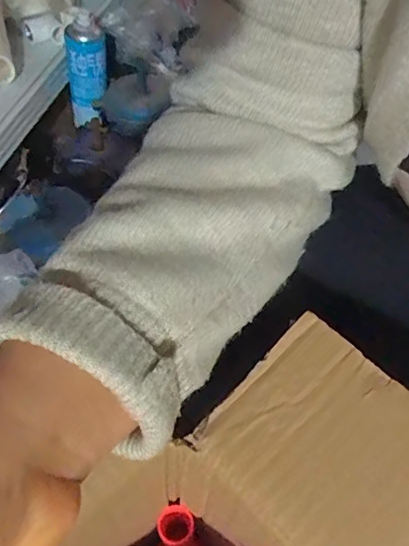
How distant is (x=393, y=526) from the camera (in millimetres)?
204

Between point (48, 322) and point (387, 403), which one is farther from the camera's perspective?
point (387, 403)

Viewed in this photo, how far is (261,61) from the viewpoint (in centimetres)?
23.4

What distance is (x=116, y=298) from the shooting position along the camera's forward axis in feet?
0.61

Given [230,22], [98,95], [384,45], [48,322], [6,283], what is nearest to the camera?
[48,322]

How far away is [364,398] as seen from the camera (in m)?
0.23

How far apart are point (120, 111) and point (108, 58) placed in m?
0.12

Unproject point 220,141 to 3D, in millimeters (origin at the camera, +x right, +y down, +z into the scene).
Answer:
(8, -64, 239)

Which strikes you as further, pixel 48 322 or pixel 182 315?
pixel 182 315

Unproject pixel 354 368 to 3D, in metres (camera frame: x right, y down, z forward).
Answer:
(0.073, 0.046, 0.236)

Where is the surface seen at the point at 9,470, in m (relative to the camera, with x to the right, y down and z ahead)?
(-0.058, 0.059, 0.145)

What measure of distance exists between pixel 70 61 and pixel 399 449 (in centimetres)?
82.9

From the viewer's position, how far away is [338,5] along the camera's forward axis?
21.6 cm

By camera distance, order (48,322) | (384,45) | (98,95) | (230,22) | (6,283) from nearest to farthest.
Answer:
(48,322) < (384,45) < (230,22) < (6,283) < (98,95)

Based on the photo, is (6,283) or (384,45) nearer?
(384,45)

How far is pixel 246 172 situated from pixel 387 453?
5.66 inches

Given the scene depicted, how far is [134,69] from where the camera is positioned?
891 millimetres

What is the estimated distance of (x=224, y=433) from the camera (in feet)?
0.76

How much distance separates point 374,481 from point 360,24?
205 mm

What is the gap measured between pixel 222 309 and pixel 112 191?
7.7 centimetres

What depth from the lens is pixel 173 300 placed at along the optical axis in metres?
0.20

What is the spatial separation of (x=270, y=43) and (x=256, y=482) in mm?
202

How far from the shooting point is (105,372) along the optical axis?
167mm
